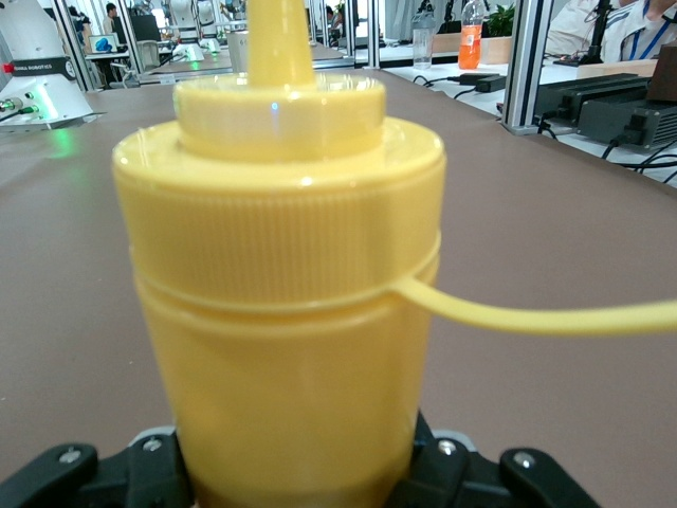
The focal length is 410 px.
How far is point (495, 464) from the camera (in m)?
0.11
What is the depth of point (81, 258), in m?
0.39
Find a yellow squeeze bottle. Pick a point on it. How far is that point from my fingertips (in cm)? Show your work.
Where the fingertips would meet: at (314, 404), depth ≈ 16.4 cm
Yellow squeeze bottle: at (278, 206), depth ≈ 6.2 cm
Forward = object depth - fingertip depth = 6.2 - 16.4 = -10.2 cm
Right of the fingertips ≈ 0.1 cm
Down from the fingertips ≈ -6.7 cm
Straight-line distance = √(forward² + right² + down²) = √((-10.2)² + 0.1² + (-6.7)²) = 12.2 cm
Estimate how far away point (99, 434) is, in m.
0.21
